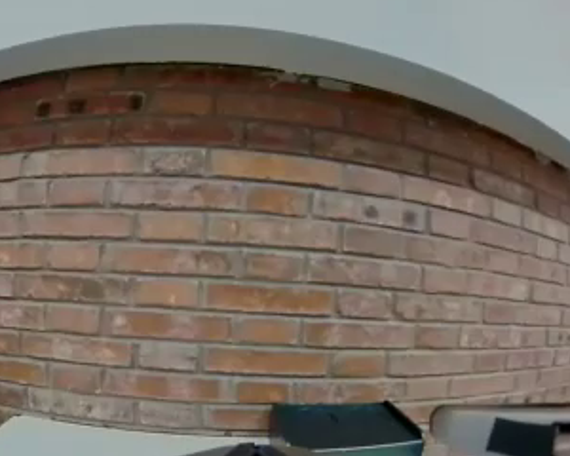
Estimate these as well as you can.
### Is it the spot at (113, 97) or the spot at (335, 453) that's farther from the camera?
the spot at (113, 97)

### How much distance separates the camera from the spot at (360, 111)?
58.1cm

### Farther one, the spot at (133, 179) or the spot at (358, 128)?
the spot at (358, 128)

